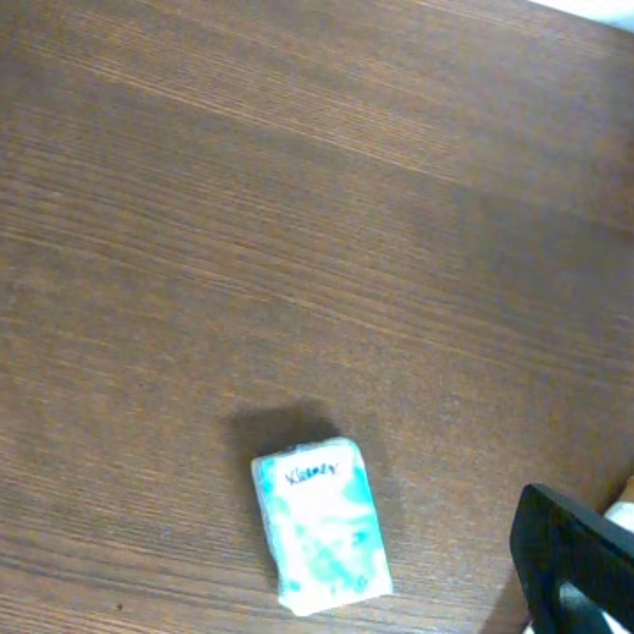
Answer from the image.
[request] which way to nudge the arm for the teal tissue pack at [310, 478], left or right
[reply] Right, I think.
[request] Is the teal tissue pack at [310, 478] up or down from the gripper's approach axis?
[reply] Shift down.
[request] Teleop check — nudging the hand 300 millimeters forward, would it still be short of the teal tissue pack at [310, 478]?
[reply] No
